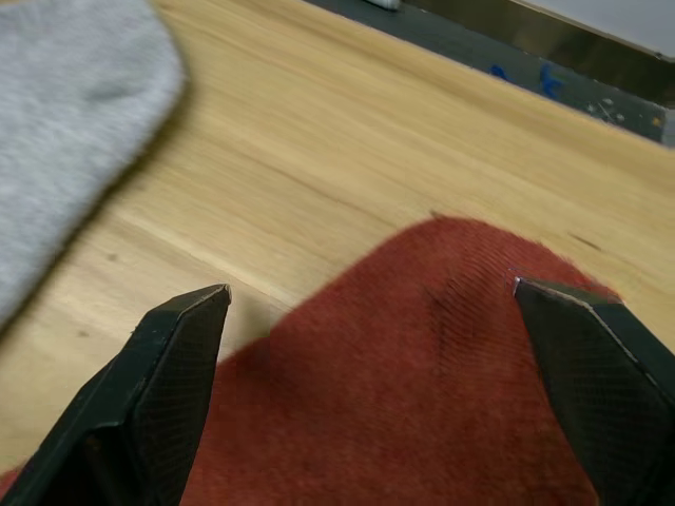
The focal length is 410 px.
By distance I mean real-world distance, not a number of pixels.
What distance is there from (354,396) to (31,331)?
9.4 centimetres

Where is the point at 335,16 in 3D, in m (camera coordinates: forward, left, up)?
(0.160, 0.001, 0.091)

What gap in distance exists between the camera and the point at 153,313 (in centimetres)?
7.6

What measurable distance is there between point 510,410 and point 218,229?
0.320ft

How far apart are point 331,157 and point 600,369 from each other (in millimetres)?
100

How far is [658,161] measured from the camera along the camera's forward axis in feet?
0.474

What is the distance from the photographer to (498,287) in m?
0.118

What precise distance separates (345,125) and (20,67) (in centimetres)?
11.7

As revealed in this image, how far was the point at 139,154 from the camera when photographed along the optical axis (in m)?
0.138

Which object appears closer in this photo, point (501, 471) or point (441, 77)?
point (501, 471)

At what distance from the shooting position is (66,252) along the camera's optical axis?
12.5cm

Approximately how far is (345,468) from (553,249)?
0.295 feet

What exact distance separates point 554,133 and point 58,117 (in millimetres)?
173

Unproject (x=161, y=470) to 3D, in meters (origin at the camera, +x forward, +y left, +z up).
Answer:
(0.064, 0.028, -0.035)

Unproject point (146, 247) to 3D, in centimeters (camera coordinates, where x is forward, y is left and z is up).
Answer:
(12.8, 6.0, 0.1)

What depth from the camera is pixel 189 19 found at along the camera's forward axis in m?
0.156

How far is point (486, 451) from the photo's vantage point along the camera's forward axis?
3.86 inches

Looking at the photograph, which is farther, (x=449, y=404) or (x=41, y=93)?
(x=41, y=93)

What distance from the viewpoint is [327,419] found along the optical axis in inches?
4.03

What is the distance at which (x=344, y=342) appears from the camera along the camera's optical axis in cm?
11.2
